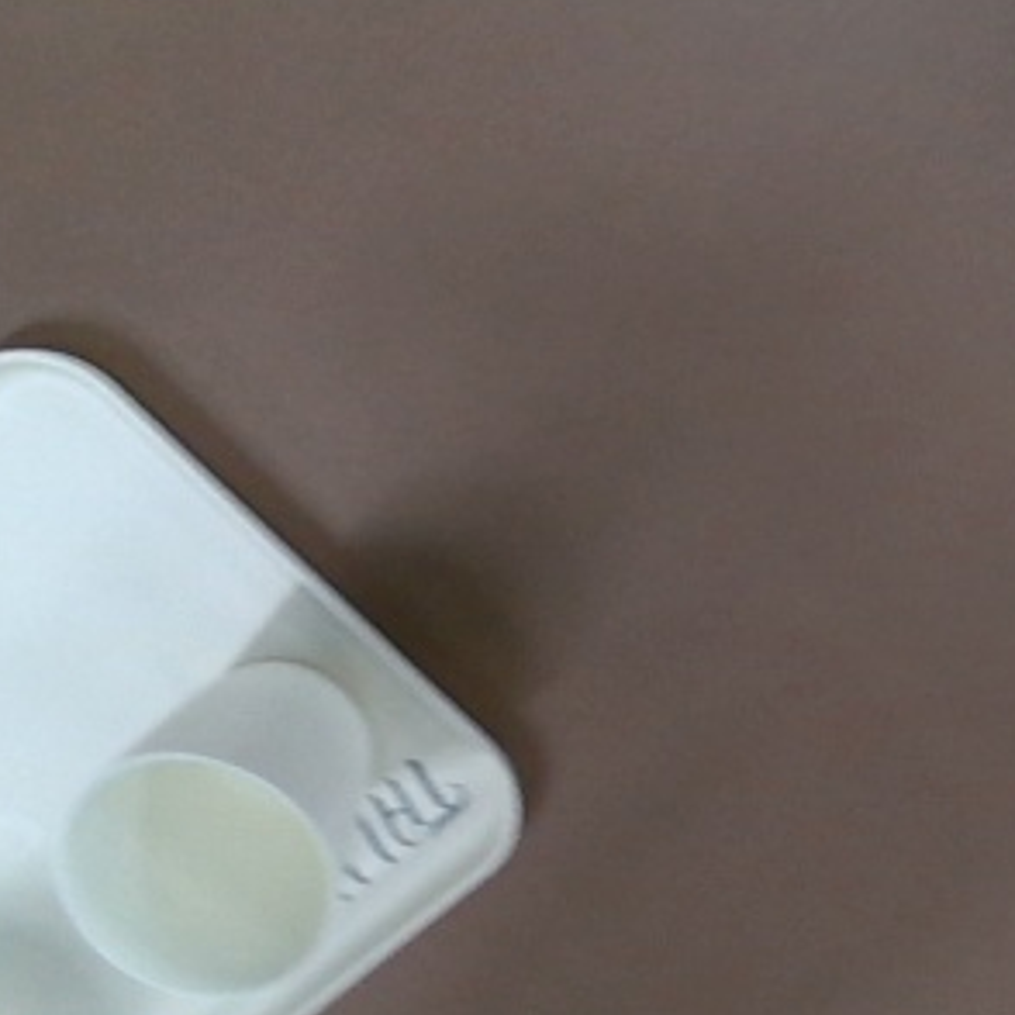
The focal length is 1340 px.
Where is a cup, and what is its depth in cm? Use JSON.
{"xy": [198, 871], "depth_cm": 37.9}
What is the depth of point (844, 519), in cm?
40.3
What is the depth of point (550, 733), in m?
0.43
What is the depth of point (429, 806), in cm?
43.7
